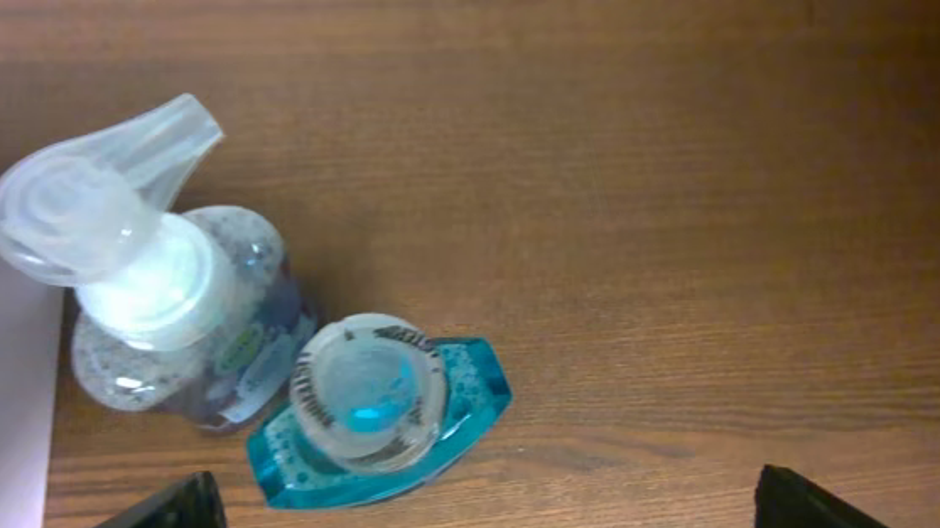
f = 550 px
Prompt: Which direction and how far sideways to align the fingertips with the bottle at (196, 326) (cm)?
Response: 8.6 centimetres to the left

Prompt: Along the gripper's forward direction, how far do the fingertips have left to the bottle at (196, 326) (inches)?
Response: Around 3.1 inches

